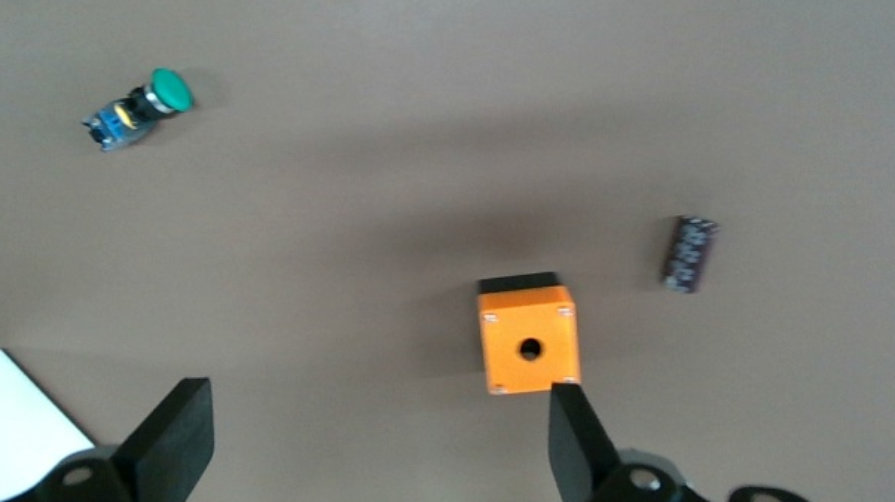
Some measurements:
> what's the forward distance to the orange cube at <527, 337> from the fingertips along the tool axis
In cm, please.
28.9 centimetres
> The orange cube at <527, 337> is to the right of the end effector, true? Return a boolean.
True
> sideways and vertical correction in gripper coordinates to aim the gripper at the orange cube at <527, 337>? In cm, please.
Right 9.6 centimetres, then down 9.5 centimetres
